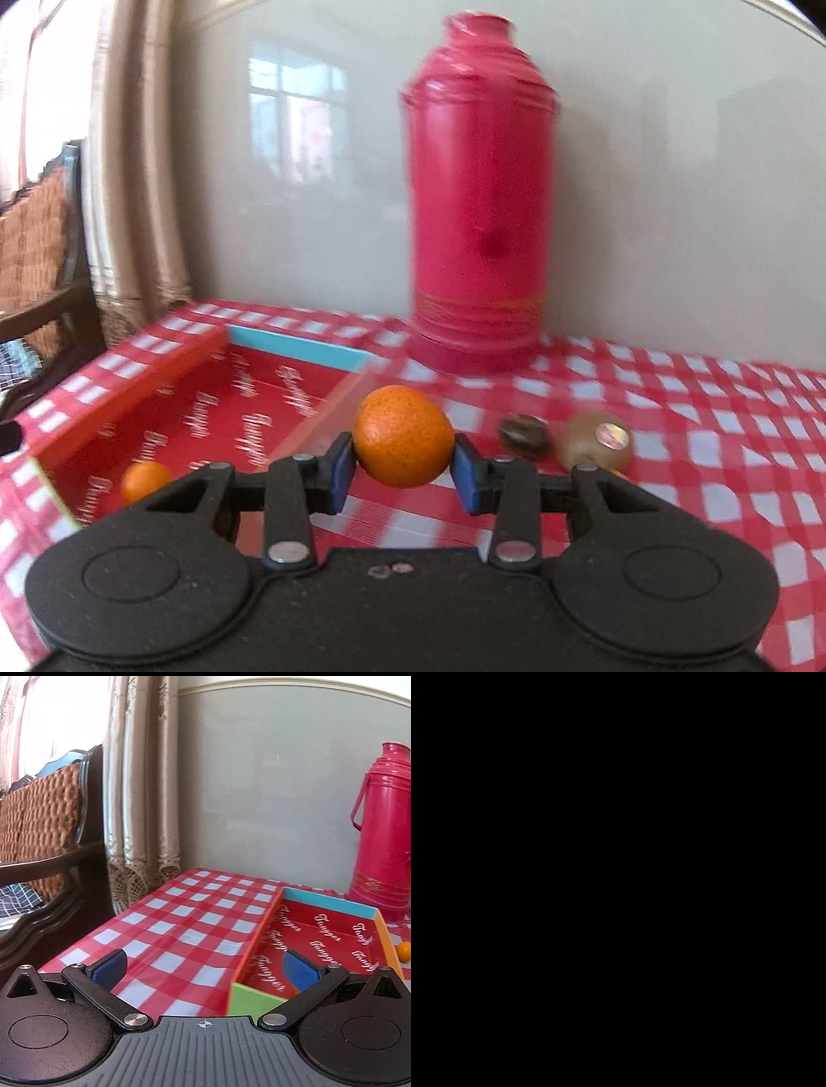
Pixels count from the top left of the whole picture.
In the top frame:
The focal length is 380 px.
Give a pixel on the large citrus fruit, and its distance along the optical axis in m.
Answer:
(402,437), 0.117 m

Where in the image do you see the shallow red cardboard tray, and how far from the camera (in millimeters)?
[130,409], 254 millimeters

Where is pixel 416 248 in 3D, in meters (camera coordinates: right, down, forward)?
(0.014, -0.101, 0.369)

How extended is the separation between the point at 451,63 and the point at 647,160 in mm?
265

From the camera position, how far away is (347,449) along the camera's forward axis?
11.9cm

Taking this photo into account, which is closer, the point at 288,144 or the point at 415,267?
the point at 415,267

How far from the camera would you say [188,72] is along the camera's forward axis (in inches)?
19.13

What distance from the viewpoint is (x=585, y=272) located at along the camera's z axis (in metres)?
0.435

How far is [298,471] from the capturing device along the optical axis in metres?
0.090

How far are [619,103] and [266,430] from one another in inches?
20.28

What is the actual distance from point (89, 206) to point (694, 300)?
96.8 cm

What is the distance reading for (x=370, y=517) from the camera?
9.02 inches

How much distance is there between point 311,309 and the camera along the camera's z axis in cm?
54.6

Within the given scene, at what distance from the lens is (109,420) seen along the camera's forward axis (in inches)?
9.25

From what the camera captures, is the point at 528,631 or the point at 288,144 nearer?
the point at 528,631

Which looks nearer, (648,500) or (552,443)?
(648,500)

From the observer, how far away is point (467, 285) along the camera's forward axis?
340 mm

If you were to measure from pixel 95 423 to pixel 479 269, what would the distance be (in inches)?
13.67

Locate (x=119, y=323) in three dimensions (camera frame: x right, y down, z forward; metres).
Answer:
(-0.517, -0.049, 0.564)
